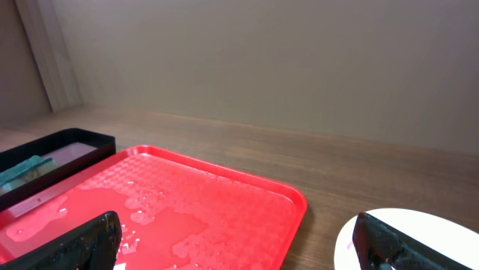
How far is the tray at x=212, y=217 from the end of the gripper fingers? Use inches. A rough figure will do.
11in away.
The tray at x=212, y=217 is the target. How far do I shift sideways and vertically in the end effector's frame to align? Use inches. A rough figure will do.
You'd move 2in to the left and 7in down.
